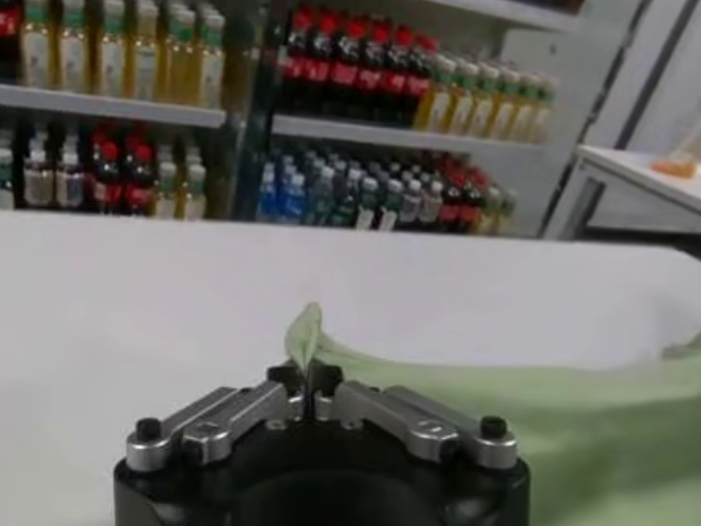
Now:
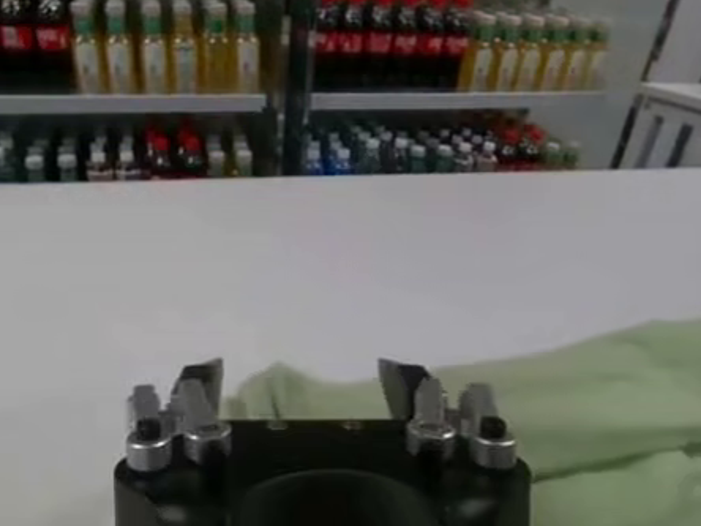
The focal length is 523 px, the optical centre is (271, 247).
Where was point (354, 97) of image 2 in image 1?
[314, 124]
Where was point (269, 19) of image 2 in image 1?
[237, 34]
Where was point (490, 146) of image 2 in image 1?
[437, 186]
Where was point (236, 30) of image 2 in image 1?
[202, 41]
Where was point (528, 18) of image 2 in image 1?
[484, 68]
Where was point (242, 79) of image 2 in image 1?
[203, 93]
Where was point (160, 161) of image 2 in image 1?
[106, 168]
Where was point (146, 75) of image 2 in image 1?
[100, 75]
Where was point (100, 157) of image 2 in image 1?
[40, 155]
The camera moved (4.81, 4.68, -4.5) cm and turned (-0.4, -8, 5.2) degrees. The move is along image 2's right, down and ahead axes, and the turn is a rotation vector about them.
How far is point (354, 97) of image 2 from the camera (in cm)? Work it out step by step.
Match in image 1: (314, 124)
Lens distortion: small
Corrected for the turn = (314, 124) rotated by (0.4, 8, -5.2) degrees = (377, 111)
Disparity in x = 377 - 354 = 23 px
Pixels from centre = 377 - 271 = 106 px
Depth = (focal length × move right - pixels from centre × move ahead) / disparity = (523 × 4.81 - 106 × (-4.5)) / 23 = (2515.63 - (-477)) / 23 = 2992.63 / 23 = 130.1 cm
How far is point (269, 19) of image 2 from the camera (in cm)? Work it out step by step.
Match in image 1: (237, 34)
Lens distortion: small
Corrected for the turn = (237, 34) rotated by (0.4, 8, -5.2) degrees = (291, 31)
Disparity in x = 291 - 269 = 22 px
Pixels from centre = 291 - 271 = 20 px
Depth = (focal length × move right - pixels from centre × move ahead) / disparity = (523 × 4.81 - 20 × (-4.5)) / 22 = (2515.63 - (-90)) / 22 = 2605.63 / 22 = 118.4 cm
